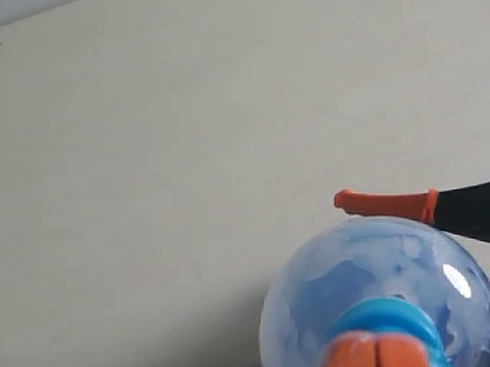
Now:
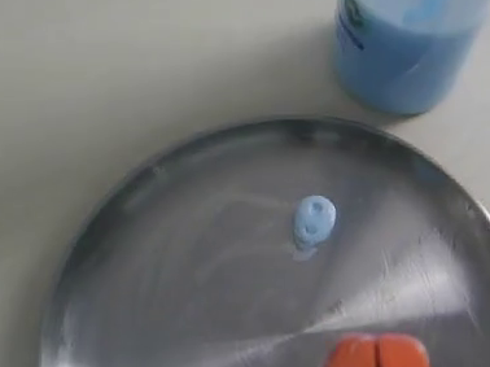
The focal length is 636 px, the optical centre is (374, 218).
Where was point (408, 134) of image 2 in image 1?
hidden
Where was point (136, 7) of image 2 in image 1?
[96, 241]
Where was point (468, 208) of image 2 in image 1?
out of view
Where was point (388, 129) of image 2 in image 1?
hidden
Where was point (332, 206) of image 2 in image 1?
out of view
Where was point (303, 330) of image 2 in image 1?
out of view
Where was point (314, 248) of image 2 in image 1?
out of view
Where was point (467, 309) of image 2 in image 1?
out of view
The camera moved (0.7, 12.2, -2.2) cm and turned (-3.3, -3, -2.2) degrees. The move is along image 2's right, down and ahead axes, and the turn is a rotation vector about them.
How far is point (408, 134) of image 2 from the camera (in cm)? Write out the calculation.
In image 1: hidden, so can't triangulate
Estimated depth: about 40.9 cm
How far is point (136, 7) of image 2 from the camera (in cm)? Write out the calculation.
In image 1: (96, 241)
Lens distortion: small
With the camera's turn undone = (96, 241) rotated by (3.3, 3, 2.2) degrees = (135, 194)
Parallax in y = 194 - 7 = 187 px
Pixels from centre = 194 - 218 = -24 px
Depth = (focal length * move down - pixels from centre * move ahead) / parallax = (636 * 12.2 - (-24) * (-2.2)) / 187 = (7759.2 - 52.8) / 187 = 7706.4 / 187 = 41.2 cm
